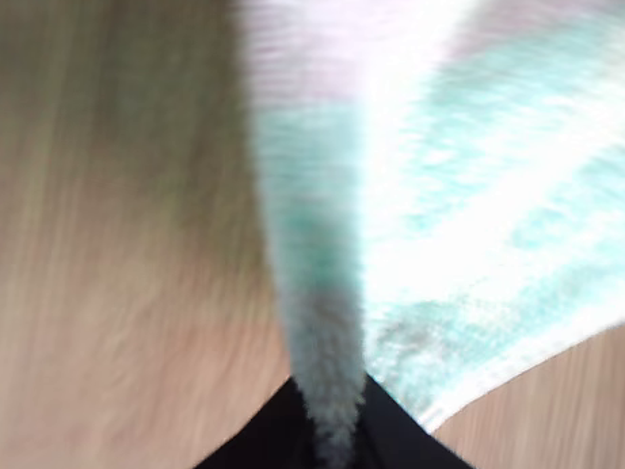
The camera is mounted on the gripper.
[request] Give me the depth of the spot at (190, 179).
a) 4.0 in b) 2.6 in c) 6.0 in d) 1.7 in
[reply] c)
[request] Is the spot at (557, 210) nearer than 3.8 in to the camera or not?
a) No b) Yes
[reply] a)
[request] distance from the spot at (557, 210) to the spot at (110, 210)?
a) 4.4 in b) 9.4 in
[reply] a)
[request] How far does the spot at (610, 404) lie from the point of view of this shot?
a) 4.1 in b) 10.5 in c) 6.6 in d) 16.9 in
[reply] c)
